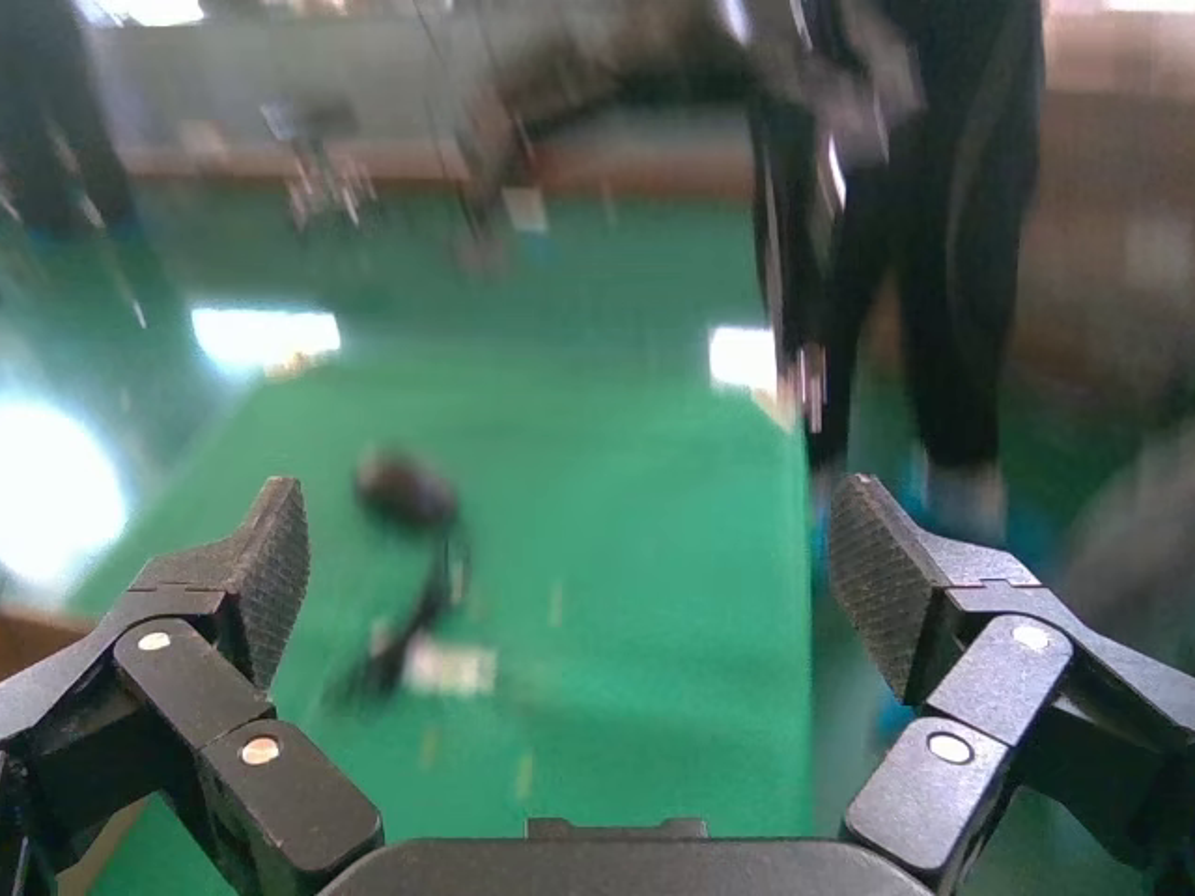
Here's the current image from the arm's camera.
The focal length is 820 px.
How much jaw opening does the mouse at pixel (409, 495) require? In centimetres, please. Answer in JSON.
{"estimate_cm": 5.9}
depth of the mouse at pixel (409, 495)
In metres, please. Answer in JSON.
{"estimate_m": 0.709}
